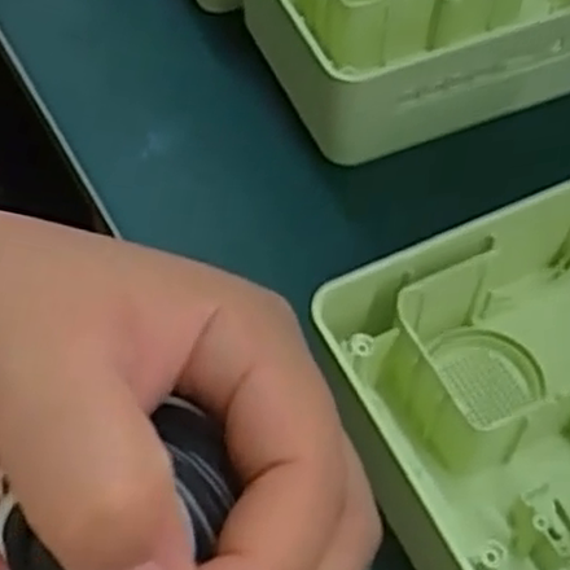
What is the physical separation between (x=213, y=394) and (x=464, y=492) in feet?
0.448

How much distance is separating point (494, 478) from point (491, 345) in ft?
0.155

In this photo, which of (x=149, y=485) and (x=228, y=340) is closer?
(x=149, y=485)

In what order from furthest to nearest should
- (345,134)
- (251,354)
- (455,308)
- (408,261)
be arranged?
(345,134) > (455,308) > (408,261) > (251,354)

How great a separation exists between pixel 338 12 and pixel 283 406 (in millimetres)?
233

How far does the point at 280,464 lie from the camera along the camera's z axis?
0.168 metres

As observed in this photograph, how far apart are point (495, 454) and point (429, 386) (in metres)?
0.030

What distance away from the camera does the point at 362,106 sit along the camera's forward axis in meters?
0.332

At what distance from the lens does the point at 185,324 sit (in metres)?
0.186

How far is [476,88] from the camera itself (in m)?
0.354

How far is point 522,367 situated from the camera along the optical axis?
316 mm

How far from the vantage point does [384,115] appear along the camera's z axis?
343 millimetres

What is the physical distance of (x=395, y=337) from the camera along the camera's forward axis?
11.25 inches

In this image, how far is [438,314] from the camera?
30.6 cm

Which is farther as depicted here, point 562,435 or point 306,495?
point 562,435

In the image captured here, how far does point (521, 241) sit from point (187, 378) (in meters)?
0.163

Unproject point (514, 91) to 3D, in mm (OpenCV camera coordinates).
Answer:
(92, -78, 366)

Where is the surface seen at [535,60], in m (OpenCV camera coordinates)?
(0.097, -0.087, 0.355)

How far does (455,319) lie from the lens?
0.311 metres

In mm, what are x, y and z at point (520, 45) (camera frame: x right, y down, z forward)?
(88, -90, 344)

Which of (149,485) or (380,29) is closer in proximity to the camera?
(149,485)

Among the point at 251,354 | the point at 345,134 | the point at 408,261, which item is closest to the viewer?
the point at 251,354

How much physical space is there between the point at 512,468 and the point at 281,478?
0.145 metres
